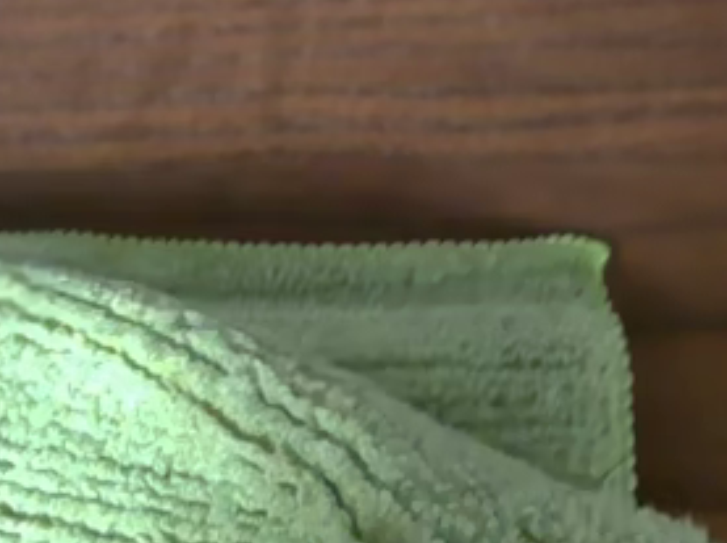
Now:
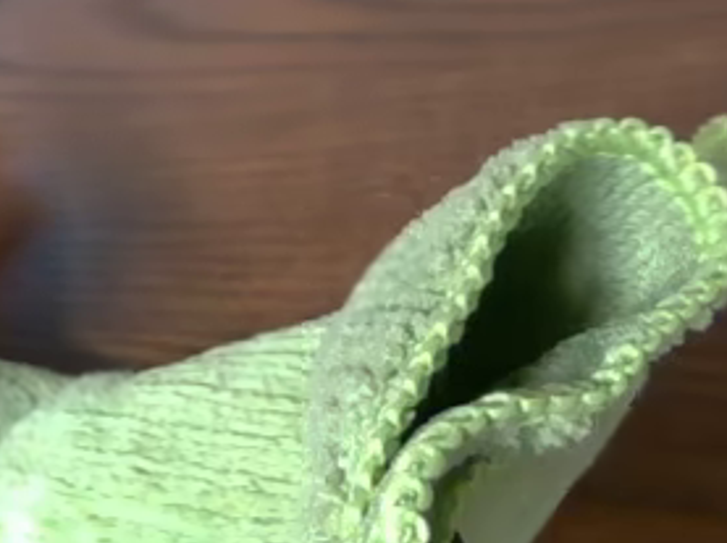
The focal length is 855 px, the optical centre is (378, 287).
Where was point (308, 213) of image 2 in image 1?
out of view
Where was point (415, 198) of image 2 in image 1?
out of view
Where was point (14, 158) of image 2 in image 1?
out of view
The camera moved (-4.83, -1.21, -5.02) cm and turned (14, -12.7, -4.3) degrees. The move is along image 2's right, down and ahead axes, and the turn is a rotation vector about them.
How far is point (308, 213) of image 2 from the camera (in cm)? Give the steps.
Match in image 1: out of view, so can't triangulate
Depth ≈ 27.3 cm
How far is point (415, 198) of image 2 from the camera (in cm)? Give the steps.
Match in image 1: out of view, so can't triangulate
Depth ≈ 26.0 cm
